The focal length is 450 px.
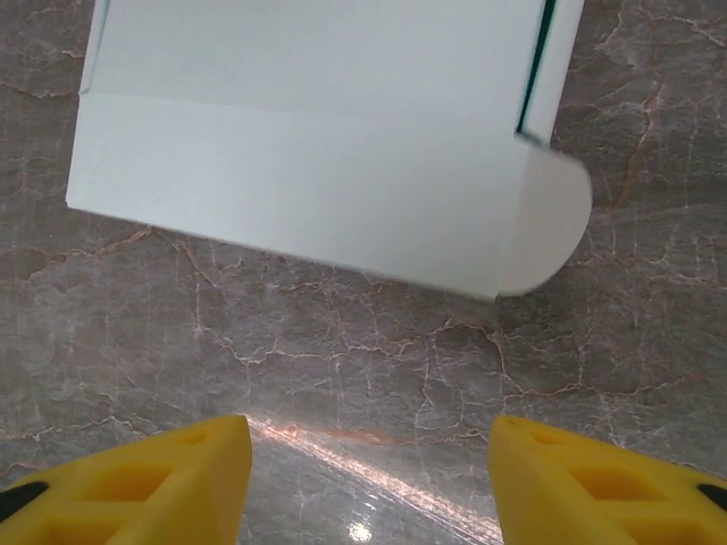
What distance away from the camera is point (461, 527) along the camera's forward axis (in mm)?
148

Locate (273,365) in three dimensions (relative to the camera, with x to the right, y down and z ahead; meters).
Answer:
(-0.037, 0.038, 0.173)

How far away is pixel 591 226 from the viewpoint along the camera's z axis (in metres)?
0.140

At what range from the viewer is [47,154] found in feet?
0.716

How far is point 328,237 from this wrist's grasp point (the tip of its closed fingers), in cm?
5.5

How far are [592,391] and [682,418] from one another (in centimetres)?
2.5

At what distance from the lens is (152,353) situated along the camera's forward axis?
0.192 metres

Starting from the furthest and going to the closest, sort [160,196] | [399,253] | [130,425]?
1. [130,425]
2. [160,196]
3. [399,253]

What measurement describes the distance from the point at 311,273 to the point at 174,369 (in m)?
0.076

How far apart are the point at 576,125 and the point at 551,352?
0.241ft

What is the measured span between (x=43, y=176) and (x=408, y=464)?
0.219 m

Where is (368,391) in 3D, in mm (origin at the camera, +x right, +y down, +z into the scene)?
(0, 44, 161)

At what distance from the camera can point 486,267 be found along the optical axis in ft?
0.364

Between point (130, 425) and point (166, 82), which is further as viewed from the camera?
point (130, 425)

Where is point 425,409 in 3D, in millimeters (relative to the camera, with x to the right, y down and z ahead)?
(20, 49, 154)

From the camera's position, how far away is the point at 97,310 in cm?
20.4

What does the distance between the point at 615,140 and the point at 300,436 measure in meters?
0.150

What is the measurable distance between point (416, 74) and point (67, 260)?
0.189 metres

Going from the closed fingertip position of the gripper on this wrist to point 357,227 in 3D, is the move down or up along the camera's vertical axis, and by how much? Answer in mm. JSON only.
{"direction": "up", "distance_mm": 46}

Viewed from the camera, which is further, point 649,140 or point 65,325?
point 65,325

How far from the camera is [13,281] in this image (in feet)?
0.729

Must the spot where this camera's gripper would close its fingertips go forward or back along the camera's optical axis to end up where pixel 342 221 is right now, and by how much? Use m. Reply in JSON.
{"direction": "forward", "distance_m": 0.029}

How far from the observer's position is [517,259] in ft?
0.364

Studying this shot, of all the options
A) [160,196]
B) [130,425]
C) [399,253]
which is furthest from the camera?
[130,425]

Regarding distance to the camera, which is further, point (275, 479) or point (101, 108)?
point (275, 479)

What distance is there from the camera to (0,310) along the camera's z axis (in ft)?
0.735

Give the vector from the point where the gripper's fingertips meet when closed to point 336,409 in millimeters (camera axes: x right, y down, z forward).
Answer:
(-12, 17, 71)
